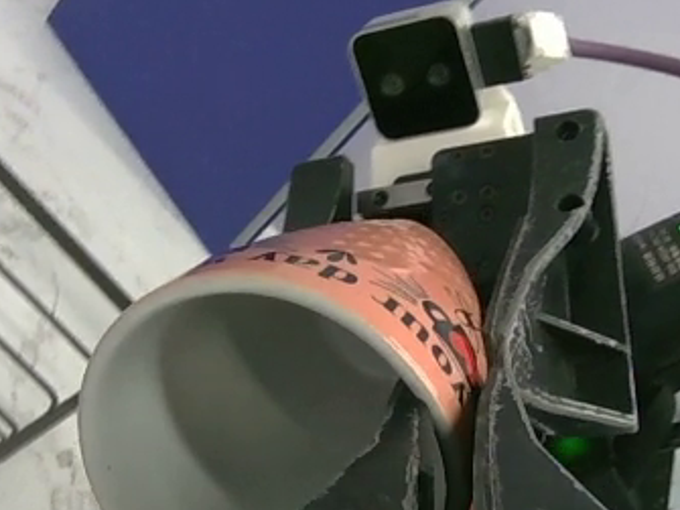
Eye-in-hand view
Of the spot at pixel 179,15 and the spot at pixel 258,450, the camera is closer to the spot at pixel 258,450.
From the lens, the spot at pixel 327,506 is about 8.7 centimetres away.
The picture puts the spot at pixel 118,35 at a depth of 72.0 centimetres.
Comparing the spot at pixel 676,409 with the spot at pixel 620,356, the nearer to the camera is the spot at pixel 620,356.
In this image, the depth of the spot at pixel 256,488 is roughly 16.3 centimetres.
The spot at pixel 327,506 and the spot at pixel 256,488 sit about 8.0 centimetres from each other.
